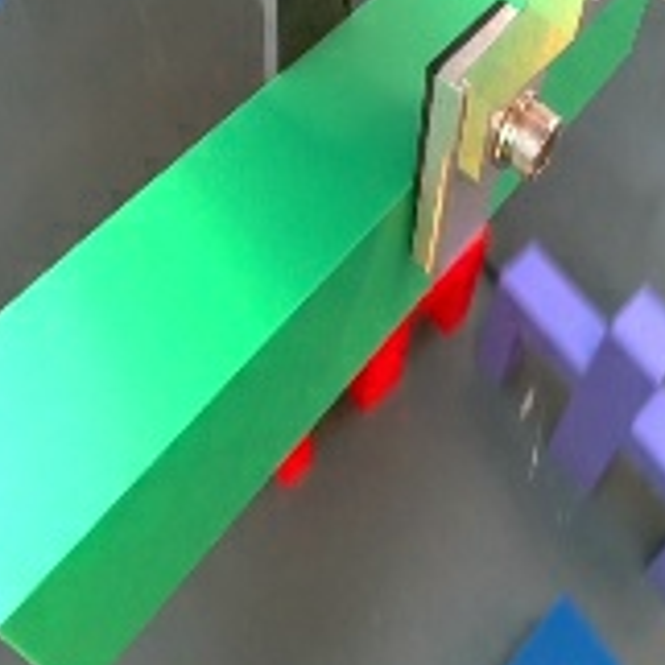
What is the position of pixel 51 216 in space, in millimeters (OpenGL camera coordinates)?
(-147, 45, -335)

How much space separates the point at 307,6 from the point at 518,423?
296mm

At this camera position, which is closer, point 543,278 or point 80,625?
point 80,625

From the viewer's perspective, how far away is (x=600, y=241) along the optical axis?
418mm

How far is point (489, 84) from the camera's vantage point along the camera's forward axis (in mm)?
120

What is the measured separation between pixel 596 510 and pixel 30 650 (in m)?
0.343

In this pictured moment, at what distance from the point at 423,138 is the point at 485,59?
0.020 meters

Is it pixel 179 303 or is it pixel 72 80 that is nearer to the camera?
pixel 179 303

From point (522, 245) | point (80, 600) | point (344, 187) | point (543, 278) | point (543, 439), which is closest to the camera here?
point (80, 600)

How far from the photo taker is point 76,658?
12.7 centimetres

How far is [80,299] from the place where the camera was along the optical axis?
5.09 inches

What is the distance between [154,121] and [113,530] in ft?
0.914

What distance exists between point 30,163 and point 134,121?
5.7cm

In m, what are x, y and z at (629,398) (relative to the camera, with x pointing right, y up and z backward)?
(0.149, -0.025, -0.324)

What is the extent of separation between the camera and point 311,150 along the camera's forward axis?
146 millimetres

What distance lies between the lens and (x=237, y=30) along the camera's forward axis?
381 millimetres

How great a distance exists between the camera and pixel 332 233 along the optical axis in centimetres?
13.6

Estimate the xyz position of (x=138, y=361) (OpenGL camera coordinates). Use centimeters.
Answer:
(-3.7, -0.4, -12.3)

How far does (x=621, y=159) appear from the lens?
0.406m

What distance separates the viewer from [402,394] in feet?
1.347

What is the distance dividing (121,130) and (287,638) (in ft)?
0.733

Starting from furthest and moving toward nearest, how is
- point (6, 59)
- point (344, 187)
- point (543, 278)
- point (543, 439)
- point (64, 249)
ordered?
1. point (543, 439)
2. point (543, 278)
3. point (64, 249)
4. point (6, 59)
5. point (344, 187)
